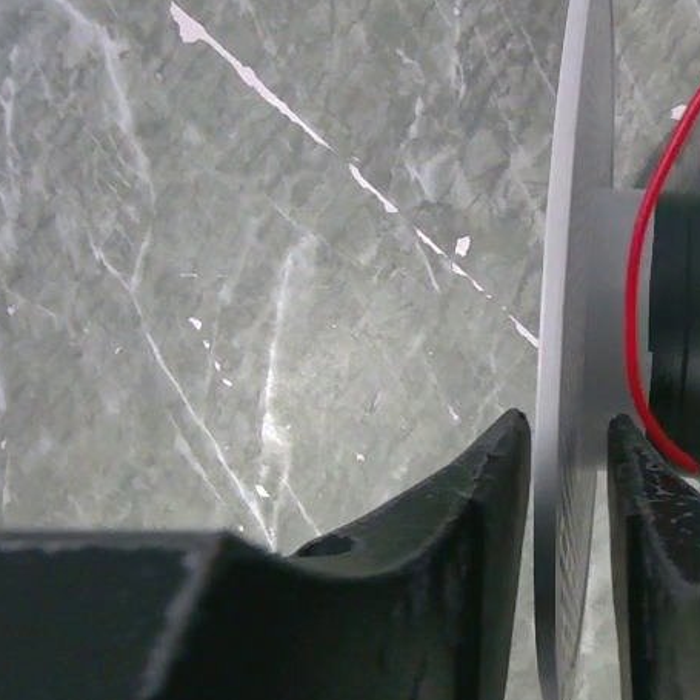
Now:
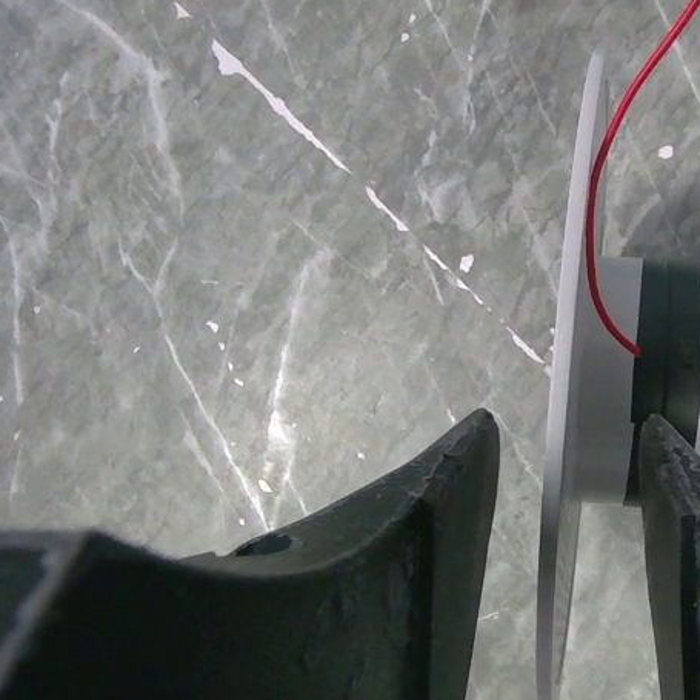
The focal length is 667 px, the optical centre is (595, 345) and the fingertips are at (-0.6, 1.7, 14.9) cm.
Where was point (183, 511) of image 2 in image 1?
[181, 518]
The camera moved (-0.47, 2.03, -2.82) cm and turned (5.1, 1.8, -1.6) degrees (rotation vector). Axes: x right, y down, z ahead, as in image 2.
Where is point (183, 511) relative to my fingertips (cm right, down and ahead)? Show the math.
Same point in image 1: (181, 518)
Lens distortion: small
Corrected for the turn = (181, 518) rotated by (-5.1, -1.8, 1.6) degrees = (134, 575)
Parallax in y = 575 − 511 = 64 px
Pixels from centre = 575 − 345 = 230 px
Depth = (focal length × move down − pixels from centre × move ahead) / parallax = (667 × 2.03 − 230 × (-2.82)) / 64 = (1354.01 − (-648.6)) / 64 = 2002.61 / 64 = 31.3 cm
Right of the camera ≈ -19.6 cm
Down from the camera ≈ 7.9 cm
From the fingertips = (right, down, depth) − fingertips = (-19.6, 7.9, 31.3) − (-0.6, 1.7, 14.9) = (-19.0, 6.2, 16.4) cm
Is that point where the fingertips would close? no
